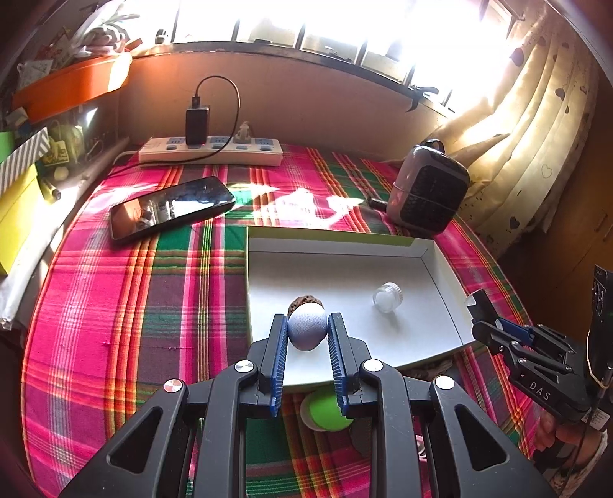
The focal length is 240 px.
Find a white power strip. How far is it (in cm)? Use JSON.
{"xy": [260, 151], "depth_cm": 36.3}
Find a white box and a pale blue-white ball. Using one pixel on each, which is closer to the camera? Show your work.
White box: pixel (341, 268), depth ≈ 25.6 cm
Pale blue-white ball: pixel (307, 324), depth ≈ 11.2 cm
Comparison: 11.2 < 25.6
Closer: pale blue-white ball
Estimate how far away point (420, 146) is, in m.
0.280
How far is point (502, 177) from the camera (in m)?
0.538
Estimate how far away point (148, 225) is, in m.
0.216
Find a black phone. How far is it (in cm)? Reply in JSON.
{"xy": [205, 197], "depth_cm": 26.8}
